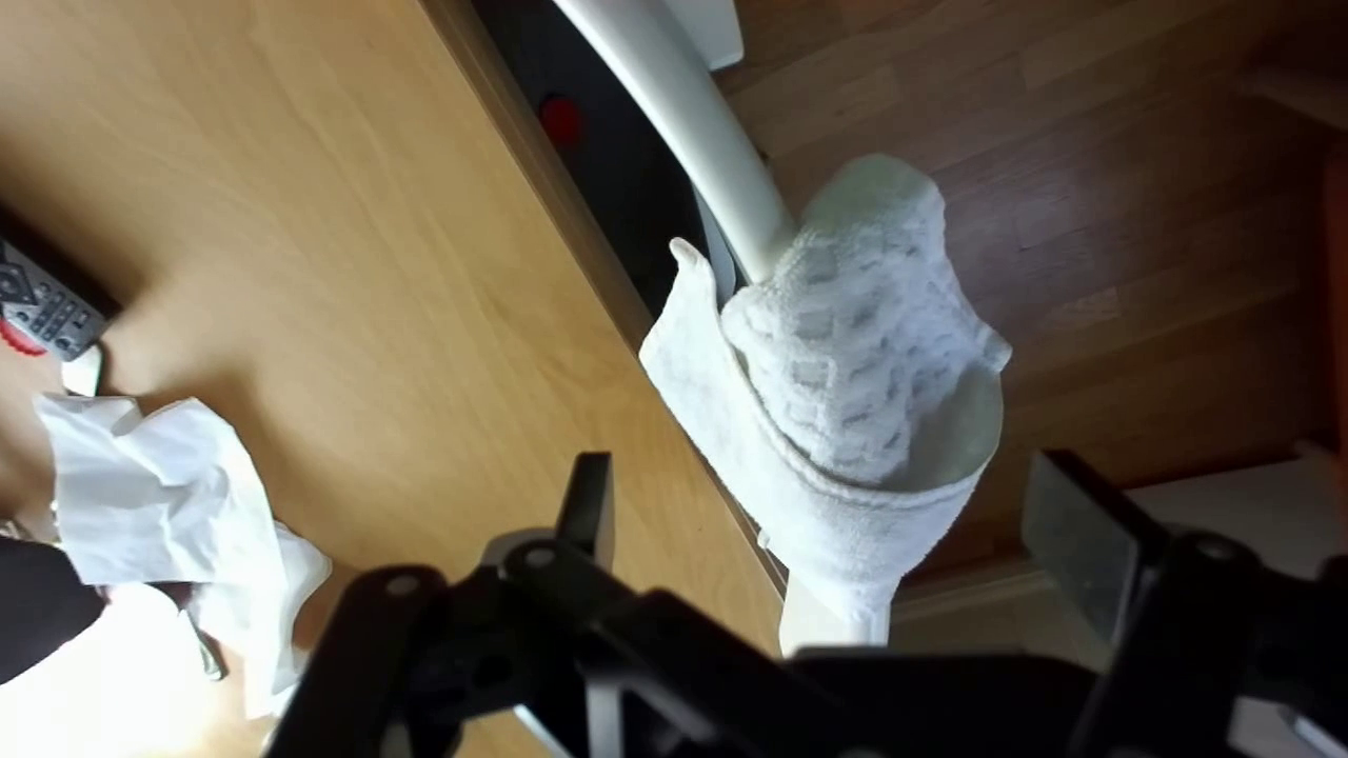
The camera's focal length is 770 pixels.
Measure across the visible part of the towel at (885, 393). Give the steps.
Real size ≈ 14.2 cm
Endpoints: (714, 470), (1003, 341)
Apparent size = √((1003 − 714)² + (470 − 341)²) = 316 px
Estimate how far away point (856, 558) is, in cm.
29.6
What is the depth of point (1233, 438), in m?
1.297
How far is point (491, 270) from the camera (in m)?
0.450
